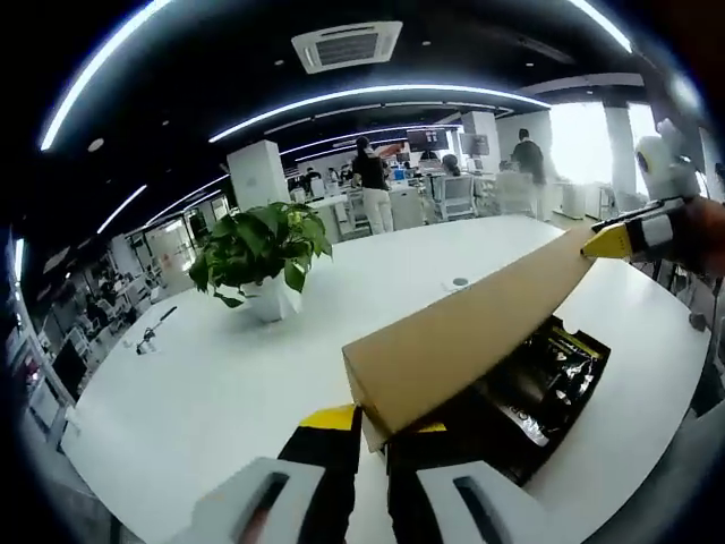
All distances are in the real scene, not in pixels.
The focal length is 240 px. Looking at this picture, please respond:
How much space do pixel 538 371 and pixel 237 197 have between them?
5.883 m

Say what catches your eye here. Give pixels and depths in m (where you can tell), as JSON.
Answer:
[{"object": "potted green plant", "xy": [263, 252]}, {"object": "round white table", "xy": [227, 375], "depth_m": 0.426}, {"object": "shoe box", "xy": [569, 421]}]

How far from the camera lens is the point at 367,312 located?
1.788 ft

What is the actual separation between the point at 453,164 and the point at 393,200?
0.890m

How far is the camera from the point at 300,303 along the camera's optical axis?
64.8cm

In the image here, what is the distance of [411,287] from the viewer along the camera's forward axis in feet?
1.994

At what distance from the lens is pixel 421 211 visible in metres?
2.981

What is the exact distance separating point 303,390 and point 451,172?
8.980ft

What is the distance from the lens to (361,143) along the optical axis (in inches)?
94.86

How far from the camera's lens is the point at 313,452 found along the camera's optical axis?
0.213 feet

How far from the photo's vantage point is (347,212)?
10.173ft

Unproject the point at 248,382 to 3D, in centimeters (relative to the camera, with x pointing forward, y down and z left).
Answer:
(40.3, 17.3, 24.7)

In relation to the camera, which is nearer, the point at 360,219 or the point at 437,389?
the point at 437,389

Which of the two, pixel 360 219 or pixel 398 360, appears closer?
pixel 398 360

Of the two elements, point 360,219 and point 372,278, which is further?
point 360,219

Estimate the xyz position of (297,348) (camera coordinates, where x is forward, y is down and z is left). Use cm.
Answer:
(47.6, 11.3, 16.0)

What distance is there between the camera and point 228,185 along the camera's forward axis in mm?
4496

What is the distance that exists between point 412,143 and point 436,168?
479 mm
